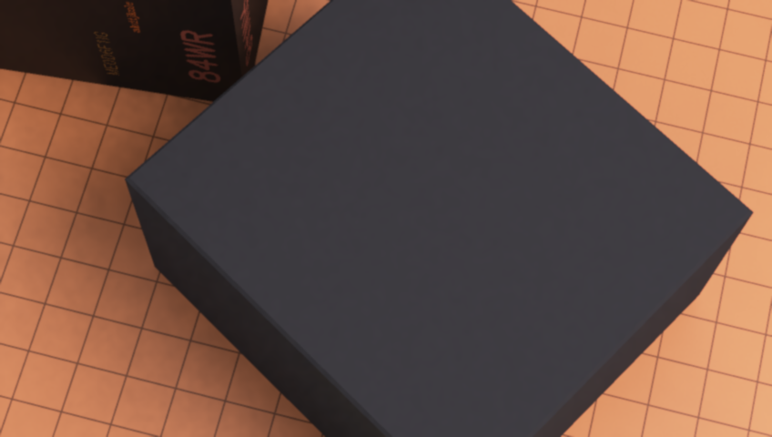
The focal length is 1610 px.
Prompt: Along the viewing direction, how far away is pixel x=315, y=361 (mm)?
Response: 325 mm

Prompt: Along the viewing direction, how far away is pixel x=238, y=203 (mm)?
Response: 337 mm

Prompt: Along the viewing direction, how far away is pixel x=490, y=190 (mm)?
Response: 339 mm

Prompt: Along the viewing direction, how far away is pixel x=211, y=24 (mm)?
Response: 367 mm

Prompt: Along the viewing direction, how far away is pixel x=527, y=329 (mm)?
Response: 328 mm

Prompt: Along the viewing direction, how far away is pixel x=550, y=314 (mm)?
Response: 330 mm

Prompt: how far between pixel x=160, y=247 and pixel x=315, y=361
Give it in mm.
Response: 59 mm

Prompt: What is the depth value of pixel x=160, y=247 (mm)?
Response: 365 mm

